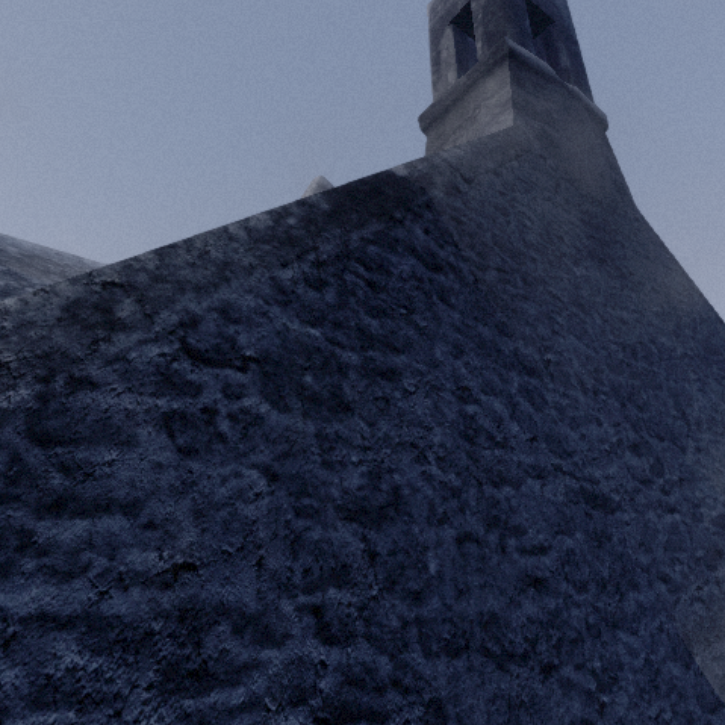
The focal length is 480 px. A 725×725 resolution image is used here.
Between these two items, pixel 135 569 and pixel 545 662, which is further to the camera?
pixel 545 662

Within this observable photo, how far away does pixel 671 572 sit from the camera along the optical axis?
11.9ft

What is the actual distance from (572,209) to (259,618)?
425cm

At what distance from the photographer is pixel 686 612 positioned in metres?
3.60

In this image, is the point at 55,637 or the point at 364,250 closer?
the point at 55,637

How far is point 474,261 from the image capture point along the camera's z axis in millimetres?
3215

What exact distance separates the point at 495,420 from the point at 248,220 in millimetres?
1761

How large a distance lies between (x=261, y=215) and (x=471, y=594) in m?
2.04

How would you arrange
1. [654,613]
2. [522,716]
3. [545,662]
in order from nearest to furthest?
[522,716] < [545,662] < [654,613]

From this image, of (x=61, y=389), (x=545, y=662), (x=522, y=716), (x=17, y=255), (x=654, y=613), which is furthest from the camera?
(x=17, y=255)

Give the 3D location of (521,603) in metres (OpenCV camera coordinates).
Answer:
(0.78, 1.18, 2.58)

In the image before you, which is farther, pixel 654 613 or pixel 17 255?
pixel 17 255

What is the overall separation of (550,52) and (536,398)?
534cm

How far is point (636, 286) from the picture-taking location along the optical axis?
475 centimetres

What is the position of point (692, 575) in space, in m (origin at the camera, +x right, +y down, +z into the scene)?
(2.35, 1.50, 3.78)

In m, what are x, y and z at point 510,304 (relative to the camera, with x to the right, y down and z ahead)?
(1.00, -0.41, 3.34)

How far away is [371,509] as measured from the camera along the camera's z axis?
2.15 meters

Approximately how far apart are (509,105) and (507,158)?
1073 mm

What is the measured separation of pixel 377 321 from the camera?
248 cm

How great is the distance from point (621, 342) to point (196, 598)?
3.90 metres

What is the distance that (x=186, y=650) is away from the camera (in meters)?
1.56

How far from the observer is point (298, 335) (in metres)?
2.14

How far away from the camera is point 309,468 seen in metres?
2.00
